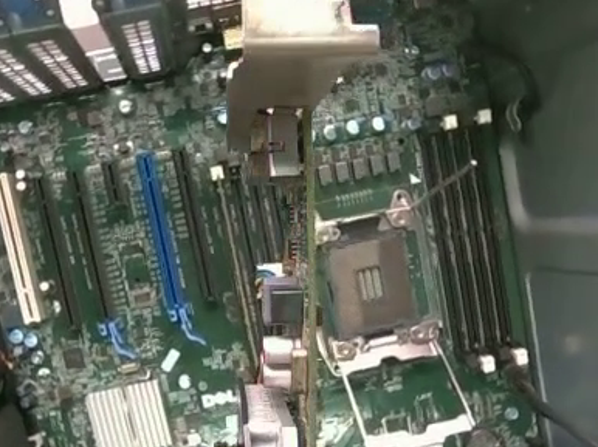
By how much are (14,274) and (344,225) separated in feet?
0.63

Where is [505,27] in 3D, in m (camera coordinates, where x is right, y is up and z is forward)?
(0.112, 0.106, 0.356)

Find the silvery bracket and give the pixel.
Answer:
(285, 48)

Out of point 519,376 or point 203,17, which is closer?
point 203,17

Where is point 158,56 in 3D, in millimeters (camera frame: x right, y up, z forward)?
(-73, 86, 318)

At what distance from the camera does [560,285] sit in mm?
349

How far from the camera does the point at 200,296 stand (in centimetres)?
35.5

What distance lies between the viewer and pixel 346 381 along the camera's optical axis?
0.34 meters

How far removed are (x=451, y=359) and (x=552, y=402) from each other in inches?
2.55

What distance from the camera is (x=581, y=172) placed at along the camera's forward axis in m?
0.32

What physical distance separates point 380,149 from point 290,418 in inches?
10.16

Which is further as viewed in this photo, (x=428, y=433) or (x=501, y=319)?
(x=501, y=319)

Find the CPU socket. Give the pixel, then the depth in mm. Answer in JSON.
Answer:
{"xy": [369, 279], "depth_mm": 371}

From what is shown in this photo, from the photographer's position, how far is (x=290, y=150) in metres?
0.14

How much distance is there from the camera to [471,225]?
0.38m

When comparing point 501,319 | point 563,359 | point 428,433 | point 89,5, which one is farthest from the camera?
point 501,319

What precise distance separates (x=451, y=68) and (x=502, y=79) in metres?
0.03

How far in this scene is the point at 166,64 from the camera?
0.34 m

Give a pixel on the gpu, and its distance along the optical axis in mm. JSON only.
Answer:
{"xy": [279, 418], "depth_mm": 136}

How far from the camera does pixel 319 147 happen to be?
1.207ft
